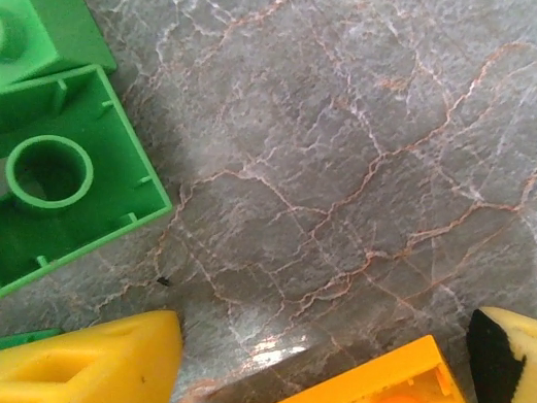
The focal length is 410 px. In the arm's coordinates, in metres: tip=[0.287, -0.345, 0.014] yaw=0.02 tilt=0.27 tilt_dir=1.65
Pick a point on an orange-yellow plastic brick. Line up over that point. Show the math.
Orange-yellow plastic brick: at (405, 390)
Spot straight below the gripper: (317, 330)
Offset right in the picture ≈ 0.019 m
Offset up in the picture ≈ -0.009 m
Picture right, in the arm's axes = (cos(yaw), sin(yaw)) = (cos(0.02), sin(0.02)) = (1.000, 0.020)
Picture up, in the arm's axes = (-sin(yaw), cos(yaw)) = (-0.020, 1.000)
Move = offset right × picture right + offset up × picture up = 0.019 × (1.000, 0.020) + (-0.009) × (-0.020, 1.000) = (0.019, -0.009) m
Goal = tip + move = (0.287, -0.345) + (0.019, -0.009) = (0.306, -0.354) m
Distance to move = √(0.019² + (-0.009)²) = 0.021 m
Lined up to begin with (within 0.02 m)? 0.021 ≥ 0.02, so no
